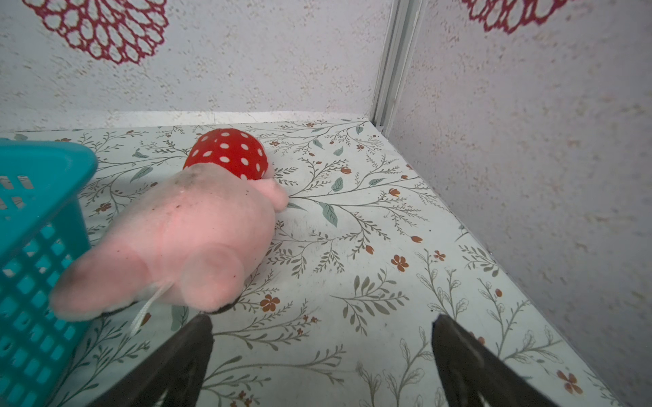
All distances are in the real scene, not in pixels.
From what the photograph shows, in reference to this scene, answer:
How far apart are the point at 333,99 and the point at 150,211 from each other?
41.7 cm

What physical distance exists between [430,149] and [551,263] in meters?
0.22

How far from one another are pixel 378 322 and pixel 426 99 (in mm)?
357

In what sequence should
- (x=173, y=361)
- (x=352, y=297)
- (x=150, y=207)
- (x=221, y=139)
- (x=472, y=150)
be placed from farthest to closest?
(x=472, y=150) → (x=221, y=139) → (x=352, y=297) → (x=150, y=207) → (x=173, y=361)

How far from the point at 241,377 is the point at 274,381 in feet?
0.07

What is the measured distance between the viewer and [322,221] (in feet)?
0.84

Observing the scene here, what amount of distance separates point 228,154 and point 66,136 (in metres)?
0.32

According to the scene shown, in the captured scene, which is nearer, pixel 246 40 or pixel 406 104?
pixel 246 40

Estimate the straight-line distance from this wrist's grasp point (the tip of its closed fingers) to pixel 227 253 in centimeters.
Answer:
7.7

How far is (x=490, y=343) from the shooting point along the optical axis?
178 mm

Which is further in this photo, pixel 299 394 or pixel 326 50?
pixel 326 50

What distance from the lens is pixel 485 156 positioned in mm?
302

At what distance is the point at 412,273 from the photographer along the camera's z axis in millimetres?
218

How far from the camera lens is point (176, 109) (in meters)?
0.42

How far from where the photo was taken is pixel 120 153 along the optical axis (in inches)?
12.56

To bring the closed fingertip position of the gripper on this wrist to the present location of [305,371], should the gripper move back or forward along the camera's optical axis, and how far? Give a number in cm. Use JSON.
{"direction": "forward", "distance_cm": 6.2}

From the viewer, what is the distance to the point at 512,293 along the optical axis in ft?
0.69

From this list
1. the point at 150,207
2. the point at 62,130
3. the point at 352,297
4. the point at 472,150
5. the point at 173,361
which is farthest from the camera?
the point at 62,130

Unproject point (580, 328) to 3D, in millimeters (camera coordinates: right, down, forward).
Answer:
(251, 120, 222)

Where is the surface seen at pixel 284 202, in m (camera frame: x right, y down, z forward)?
(-0.041, 0.004, 0.238)

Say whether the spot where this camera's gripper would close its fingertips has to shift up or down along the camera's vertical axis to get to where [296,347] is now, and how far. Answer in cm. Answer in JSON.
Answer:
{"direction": "down", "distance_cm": 5.2}

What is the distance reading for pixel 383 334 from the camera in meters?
0.18

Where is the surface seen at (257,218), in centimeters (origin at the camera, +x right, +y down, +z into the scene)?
(-5.0, 1.4, 17.1)

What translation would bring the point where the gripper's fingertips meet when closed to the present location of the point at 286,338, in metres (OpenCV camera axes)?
(-0.027, 0.047, 0.075)

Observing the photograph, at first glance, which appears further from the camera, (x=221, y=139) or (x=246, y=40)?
(x=246, y=40)

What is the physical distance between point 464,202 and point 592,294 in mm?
156

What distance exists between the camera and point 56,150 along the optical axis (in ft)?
0.44
